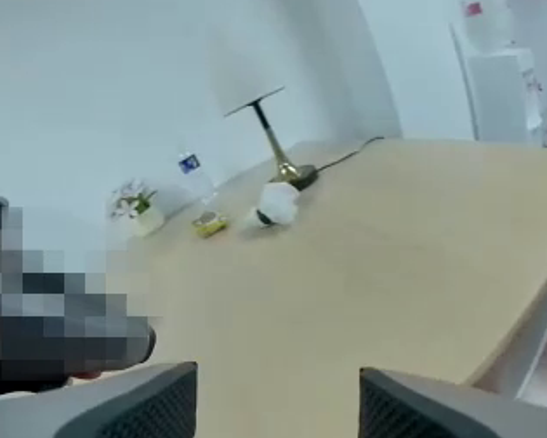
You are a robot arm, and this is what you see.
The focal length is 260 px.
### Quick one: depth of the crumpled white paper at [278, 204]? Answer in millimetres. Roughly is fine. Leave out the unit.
437

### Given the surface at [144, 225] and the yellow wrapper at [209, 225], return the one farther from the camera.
surface at [144, 225]

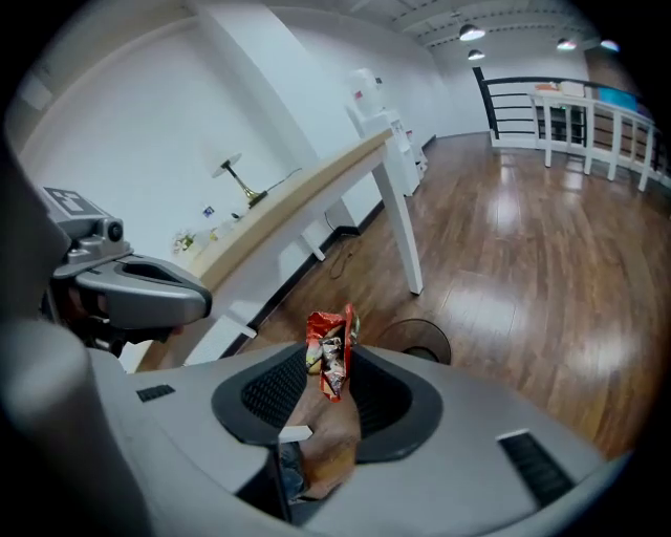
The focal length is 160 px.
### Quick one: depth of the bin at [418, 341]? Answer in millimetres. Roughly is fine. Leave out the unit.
631

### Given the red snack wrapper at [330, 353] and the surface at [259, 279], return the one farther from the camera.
surface at [259, 279]

